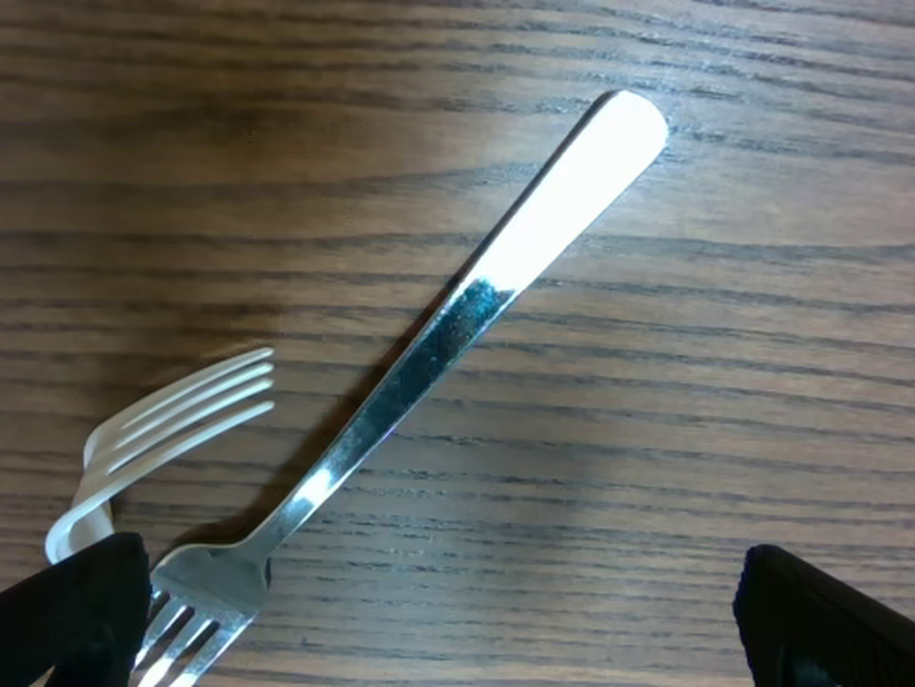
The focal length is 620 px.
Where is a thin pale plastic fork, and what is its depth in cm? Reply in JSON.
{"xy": [197, 409], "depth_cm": 12.6}
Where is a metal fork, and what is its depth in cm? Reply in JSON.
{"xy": [208, 579], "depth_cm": 13.9}
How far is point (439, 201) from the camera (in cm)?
11.5
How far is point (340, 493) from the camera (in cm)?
13.4
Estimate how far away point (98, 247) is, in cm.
11.6
